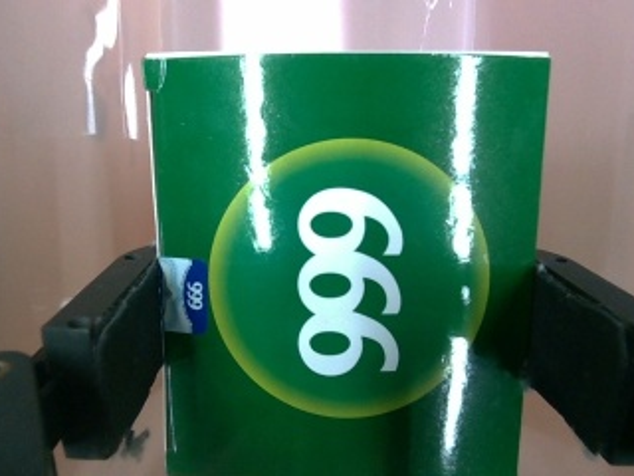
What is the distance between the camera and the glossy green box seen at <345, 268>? ~84 mm
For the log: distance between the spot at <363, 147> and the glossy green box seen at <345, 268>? ~23 mm
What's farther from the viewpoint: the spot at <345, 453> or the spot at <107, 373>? The spot at <345, 453>
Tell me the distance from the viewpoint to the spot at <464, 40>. ~203 mm
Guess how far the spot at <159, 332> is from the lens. ~85 mm
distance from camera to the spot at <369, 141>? ~80 mm
